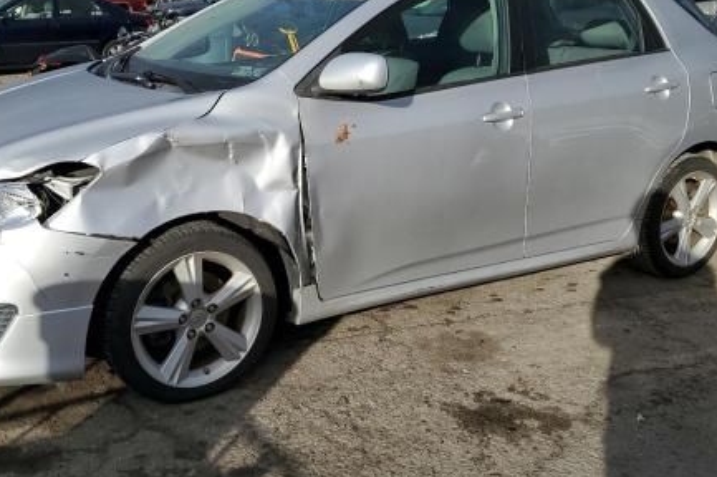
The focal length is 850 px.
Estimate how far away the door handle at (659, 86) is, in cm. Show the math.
Edge pixels: (643, 90), (679, 84)
Real size ≈ 18.5 cm
Size in pixels = √((679 - 643)² + (90 - 84)²) = 36 px
Depth = focal length × real size / size in pixels = 850 × 18.5 / 36 = 436.8 cm
